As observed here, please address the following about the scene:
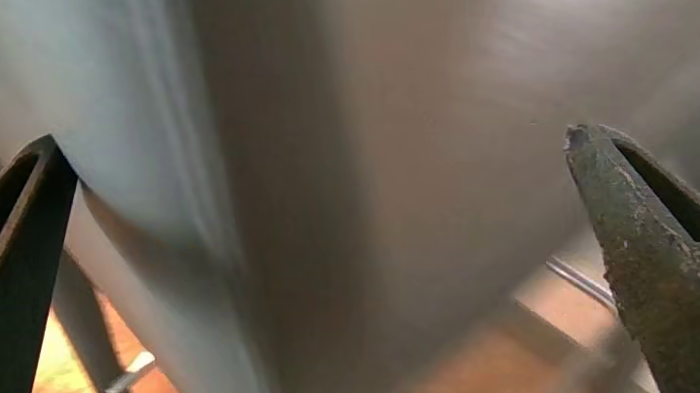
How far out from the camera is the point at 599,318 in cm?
82.5

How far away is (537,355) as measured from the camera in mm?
787

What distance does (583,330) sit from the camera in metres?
0.813

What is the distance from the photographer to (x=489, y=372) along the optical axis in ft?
2.529
